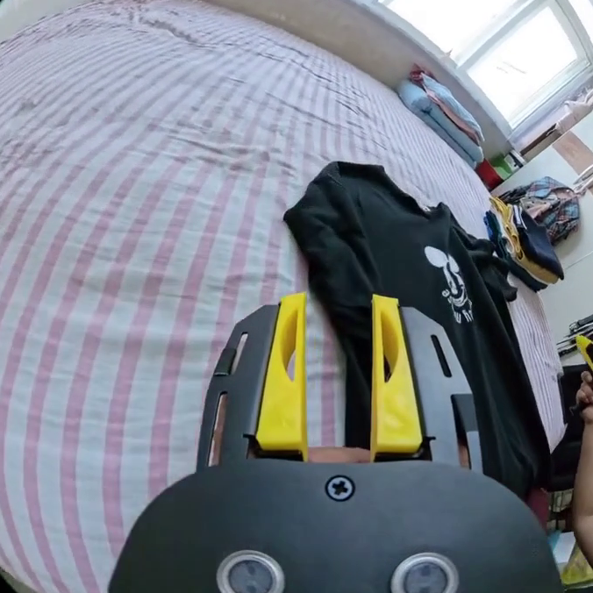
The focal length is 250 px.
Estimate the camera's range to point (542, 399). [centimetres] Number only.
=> 41.6
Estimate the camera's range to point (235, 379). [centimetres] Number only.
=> 8.2
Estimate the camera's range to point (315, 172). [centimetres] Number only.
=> 38.1
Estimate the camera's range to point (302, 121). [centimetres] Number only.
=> 44.9
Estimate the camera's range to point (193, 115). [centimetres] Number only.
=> 31.6
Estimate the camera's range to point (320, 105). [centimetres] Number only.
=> 52.4
